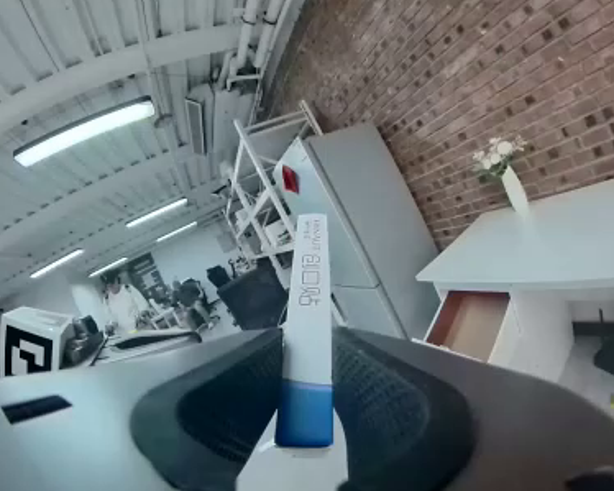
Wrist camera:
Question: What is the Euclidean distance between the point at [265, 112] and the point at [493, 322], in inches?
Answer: Somewhere around 107.1 inches.

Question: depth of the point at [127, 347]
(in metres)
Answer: It's roughly 0.221 metres from the lens.

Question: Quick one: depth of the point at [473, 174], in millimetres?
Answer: 1025 millimetres.

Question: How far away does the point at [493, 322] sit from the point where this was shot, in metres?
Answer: 0.747 metres, roughly.

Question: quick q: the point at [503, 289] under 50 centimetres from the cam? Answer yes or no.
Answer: no

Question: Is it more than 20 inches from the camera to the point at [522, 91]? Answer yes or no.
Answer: yes

